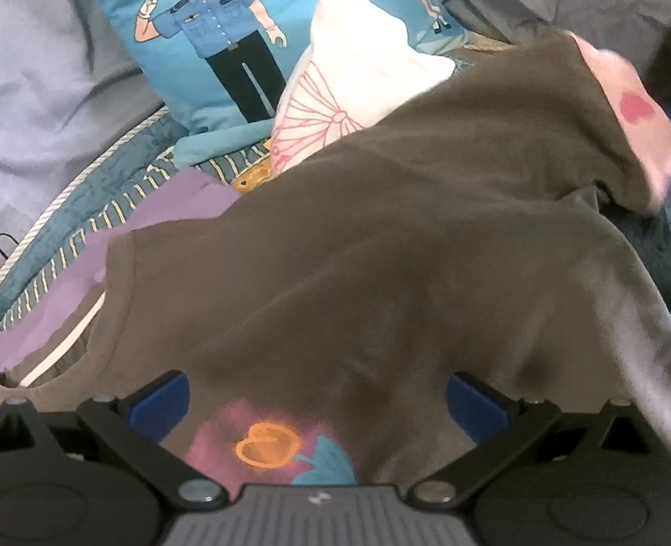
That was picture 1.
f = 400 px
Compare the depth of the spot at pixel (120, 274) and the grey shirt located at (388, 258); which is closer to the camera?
The grey shirt located at (388, 258), by the look of it.
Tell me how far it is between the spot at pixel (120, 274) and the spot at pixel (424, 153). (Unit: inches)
My estimate is 7.7 in.
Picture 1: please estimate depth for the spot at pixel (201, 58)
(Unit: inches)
The spot at pixel (201, 58) sits about 12.2 in away.
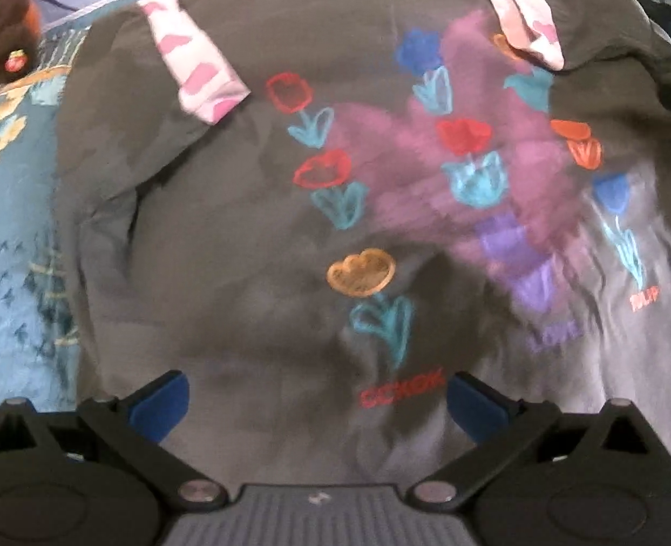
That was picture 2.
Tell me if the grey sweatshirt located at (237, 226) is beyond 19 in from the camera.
Nope
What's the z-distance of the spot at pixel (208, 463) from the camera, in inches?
About 7.6 in from the camera.
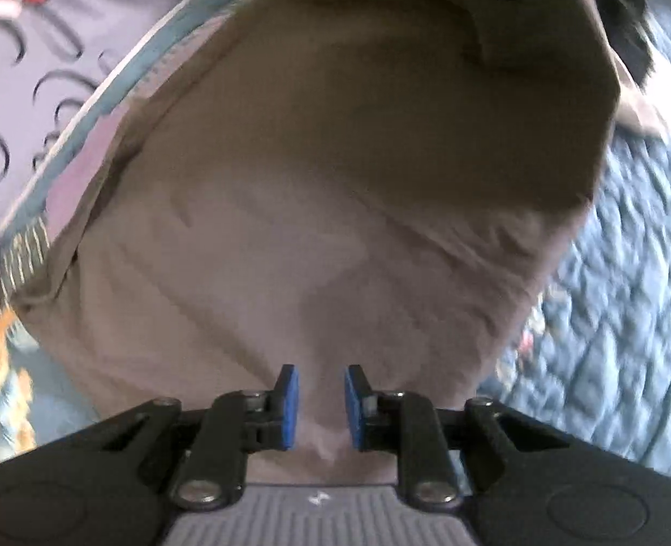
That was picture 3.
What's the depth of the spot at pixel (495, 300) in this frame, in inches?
Around 7.5 in.
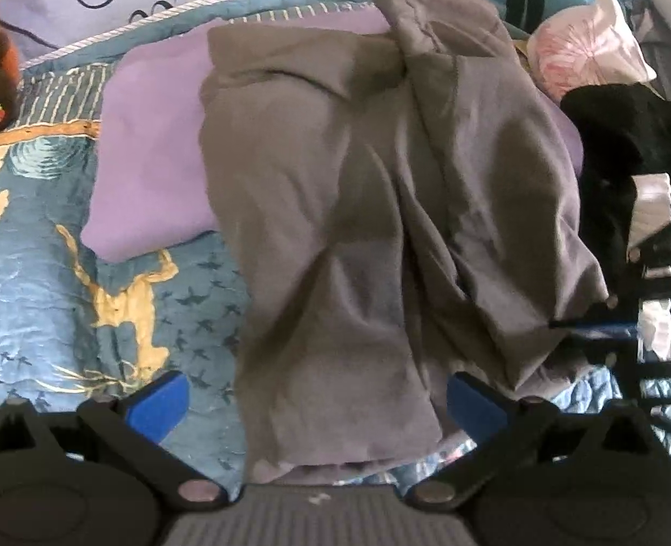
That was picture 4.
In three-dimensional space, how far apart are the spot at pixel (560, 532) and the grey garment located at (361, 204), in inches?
My estimate is 6.6 in.
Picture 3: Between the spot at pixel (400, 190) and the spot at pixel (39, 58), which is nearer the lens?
It looks like the spot at pixel (400, 190) is nearer.
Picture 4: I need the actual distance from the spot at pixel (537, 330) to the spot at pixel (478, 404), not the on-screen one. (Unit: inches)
Roughly 3.7 in in a straight line.
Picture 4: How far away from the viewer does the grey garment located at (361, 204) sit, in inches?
About 7.6 in.
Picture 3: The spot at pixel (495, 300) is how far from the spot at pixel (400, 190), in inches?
Around 2.9 in.
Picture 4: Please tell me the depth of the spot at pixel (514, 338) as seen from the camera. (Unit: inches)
It's about 7.2 in away.
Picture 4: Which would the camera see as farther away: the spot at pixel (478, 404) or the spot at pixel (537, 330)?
The spot at pixel (537, 330), by depth.
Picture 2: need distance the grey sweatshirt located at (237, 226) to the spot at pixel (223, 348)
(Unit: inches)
Estimated: 3.0 in.
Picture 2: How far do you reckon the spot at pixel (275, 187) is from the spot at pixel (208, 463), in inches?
My estimate is 6.7 in.
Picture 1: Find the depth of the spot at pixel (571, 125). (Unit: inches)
Maybe 7.8 in.
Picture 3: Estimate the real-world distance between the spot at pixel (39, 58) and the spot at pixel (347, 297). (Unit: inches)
roughly 18.5 in
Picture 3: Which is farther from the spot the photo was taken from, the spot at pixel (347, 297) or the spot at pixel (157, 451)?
The spot at pixel (347, 297) is the more distant one.
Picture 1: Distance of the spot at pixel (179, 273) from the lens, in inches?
About 8.4 in from the camera.
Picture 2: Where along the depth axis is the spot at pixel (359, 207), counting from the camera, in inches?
Somewhere near 9.4 in.
